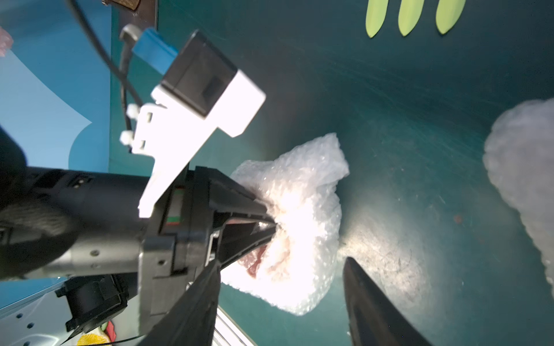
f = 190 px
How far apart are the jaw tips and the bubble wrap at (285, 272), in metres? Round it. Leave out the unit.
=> 0.06
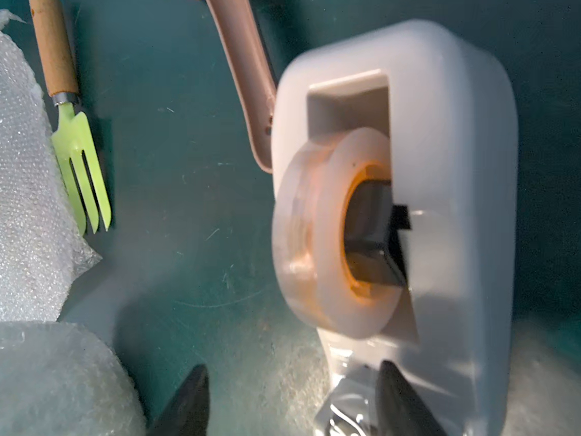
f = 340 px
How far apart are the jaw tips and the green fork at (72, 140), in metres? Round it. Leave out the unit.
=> 0.28
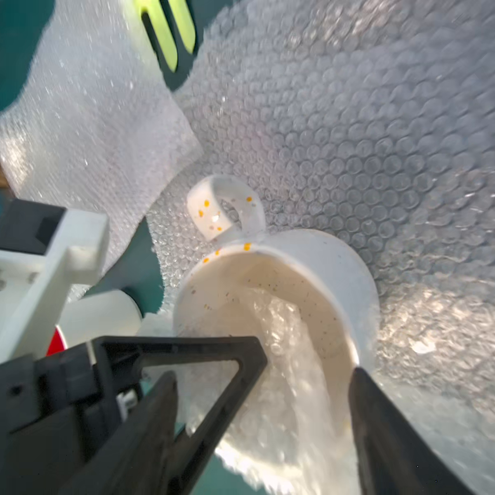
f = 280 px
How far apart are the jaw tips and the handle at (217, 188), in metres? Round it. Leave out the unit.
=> 0.09
